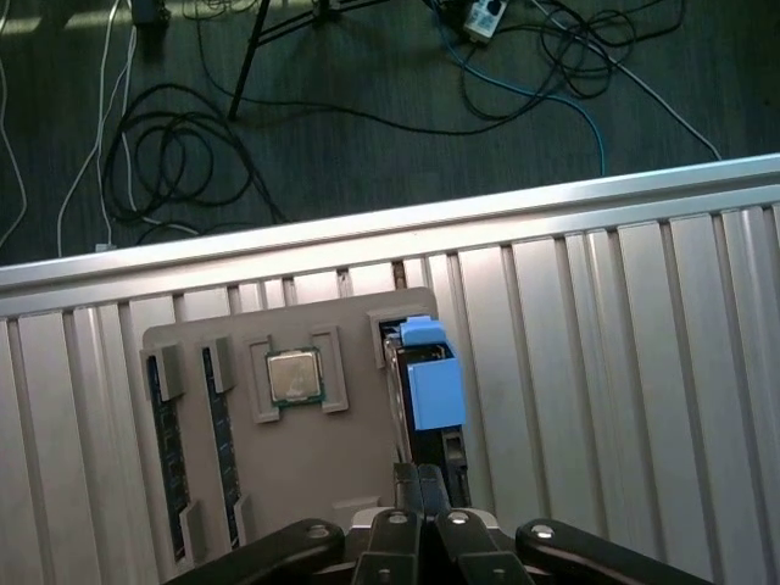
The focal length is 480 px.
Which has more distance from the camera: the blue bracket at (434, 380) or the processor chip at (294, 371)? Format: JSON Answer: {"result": "processor chip"}
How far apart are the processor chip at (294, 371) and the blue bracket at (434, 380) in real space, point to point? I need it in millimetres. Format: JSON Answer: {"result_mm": 160}
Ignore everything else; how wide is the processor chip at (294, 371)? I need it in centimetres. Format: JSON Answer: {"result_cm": 3.5}
